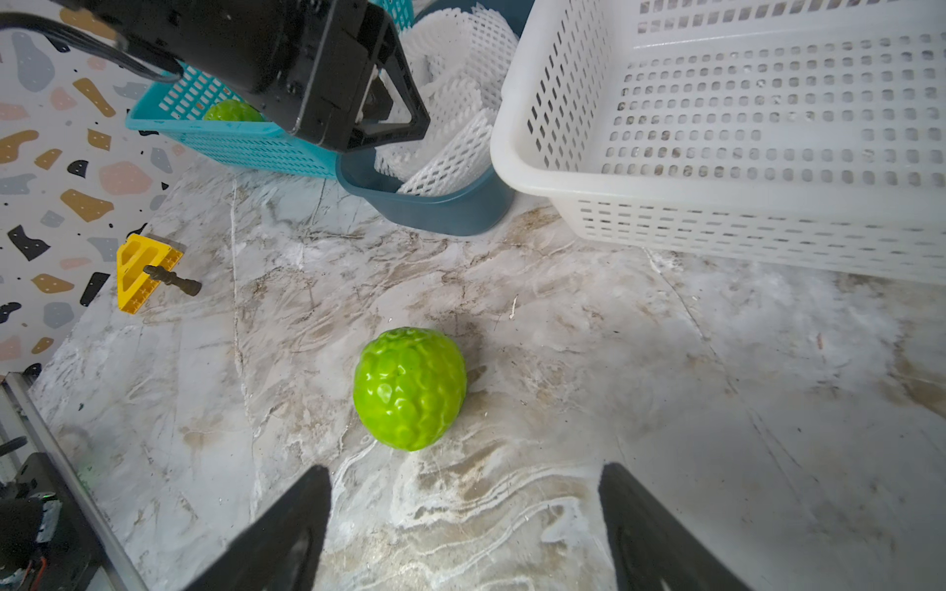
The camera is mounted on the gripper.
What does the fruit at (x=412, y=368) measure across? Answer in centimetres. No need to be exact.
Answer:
7 centimetres.
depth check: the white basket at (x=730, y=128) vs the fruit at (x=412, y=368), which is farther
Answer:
The white basket.
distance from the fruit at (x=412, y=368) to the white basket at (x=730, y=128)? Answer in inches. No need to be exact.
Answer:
11 inches.
